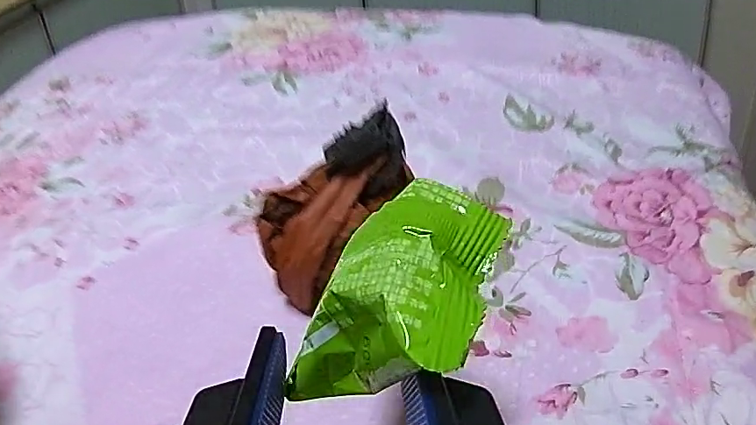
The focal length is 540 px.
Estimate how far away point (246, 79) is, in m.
0.414
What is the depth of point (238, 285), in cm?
24.1
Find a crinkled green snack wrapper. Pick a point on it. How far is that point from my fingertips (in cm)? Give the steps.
Where the fingertips would meet: pixel (347, 362), depth ≈ 12.9 cm
Crinkled green snack wrapper: pixel (399, 308), depth ≈ 11.4 cm
Forward = object depth − fingertip depth = 11.4 − 12.9 = -1.5 cm
Right of the fingertips ≈ 1.1 cm
Down from the fingertips ≈ -1.6 cm
Total distance = √(forward² + right² + down²) = √((-1.5)² + 1.1² + (-1.6)²) = 2.5 cm
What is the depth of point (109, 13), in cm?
94.5
